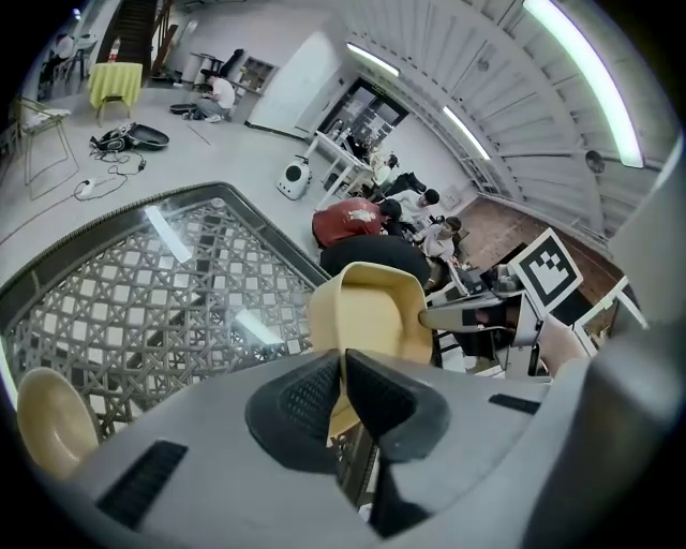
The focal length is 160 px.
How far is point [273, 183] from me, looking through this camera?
approximately 5.5 feet

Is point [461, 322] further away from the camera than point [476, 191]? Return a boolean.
false

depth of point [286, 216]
approximately 4.9 feet

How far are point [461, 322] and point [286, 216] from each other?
approximately 5.3 feet

